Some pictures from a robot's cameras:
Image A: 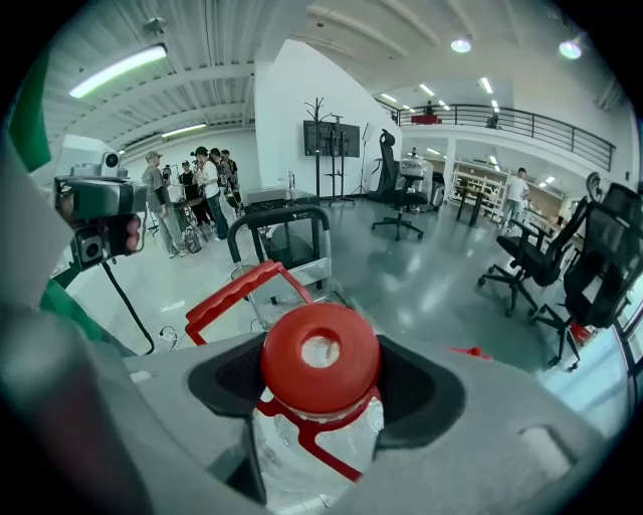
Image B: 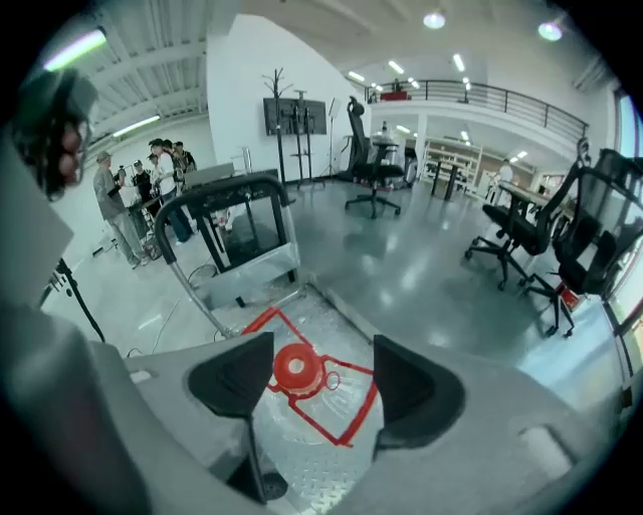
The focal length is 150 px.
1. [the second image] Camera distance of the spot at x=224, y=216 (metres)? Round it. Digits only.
1.4
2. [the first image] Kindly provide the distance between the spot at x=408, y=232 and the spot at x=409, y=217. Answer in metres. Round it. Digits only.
0.8
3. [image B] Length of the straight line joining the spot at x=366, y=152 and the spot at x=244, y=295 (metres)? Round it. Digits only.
1.9
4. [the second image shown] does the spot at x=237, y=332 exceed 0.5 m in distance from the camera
Yes
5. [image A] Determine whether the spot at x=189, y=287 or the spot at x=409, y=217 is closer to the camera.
spot at x=189, y=287
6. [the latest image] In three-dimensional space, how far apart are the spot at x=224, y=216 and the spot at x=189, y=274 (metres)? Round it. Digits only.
0.7
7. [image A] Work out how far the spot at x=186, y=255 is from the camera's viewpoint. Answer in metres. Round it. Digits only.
2.0
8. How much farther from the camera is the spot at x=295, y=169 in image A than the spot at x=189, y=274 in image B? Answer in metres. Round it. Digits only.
1.4
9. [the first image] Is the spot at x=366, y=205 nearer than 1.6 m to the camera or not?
No
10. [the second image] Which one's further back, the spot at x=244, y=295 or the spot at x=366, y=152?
spot at x=366, y=152
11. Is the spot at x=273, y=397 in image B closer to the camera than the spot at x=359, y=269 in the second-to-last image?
Yes
